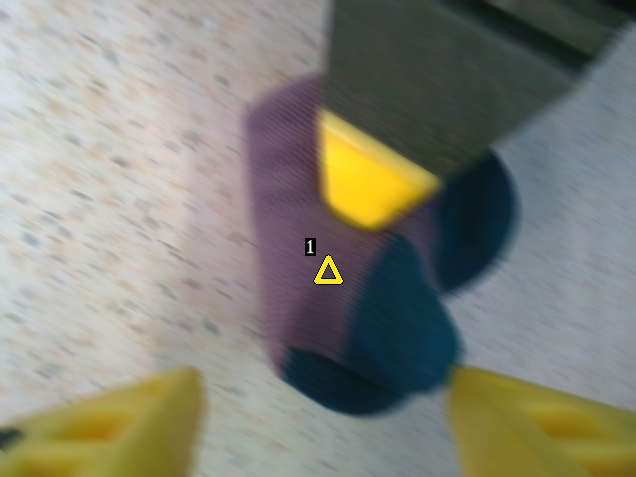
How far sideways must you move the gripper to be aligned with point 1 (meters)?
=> right: 0.001 meters
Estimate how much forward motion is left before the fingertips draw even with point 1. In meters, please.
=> about 0.029 meters
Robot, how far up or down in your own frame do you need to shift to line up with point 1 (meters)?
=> up: 0.016 meters
